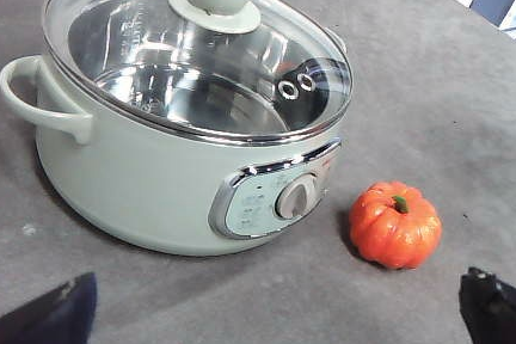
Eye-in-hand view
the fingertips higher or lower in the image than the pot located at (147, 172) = lower
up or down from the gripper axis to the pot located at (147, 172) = down
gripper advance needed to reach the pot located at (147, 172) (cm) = 22.4
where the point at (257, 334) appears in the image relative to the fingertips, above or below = below
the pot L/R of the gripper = left
